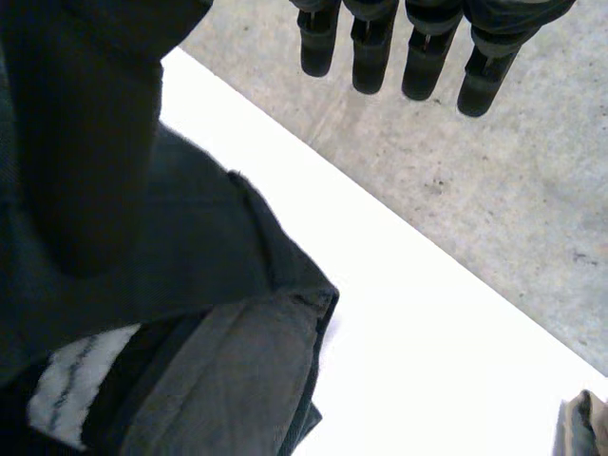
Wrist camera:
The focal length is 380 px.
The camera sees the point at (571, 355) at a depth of 50 centimeters.
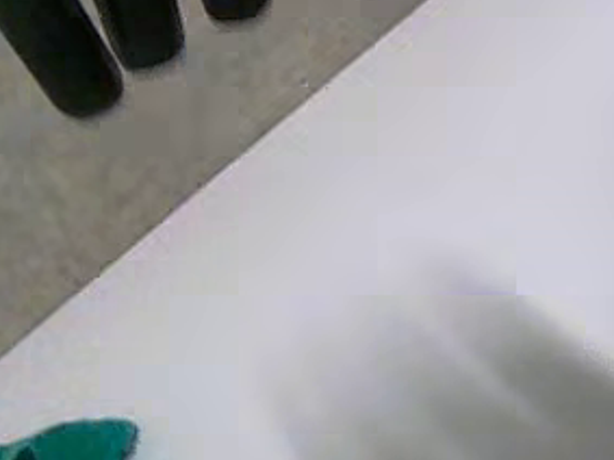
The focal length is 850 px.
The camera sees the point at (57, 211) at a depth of 59 centimeters.
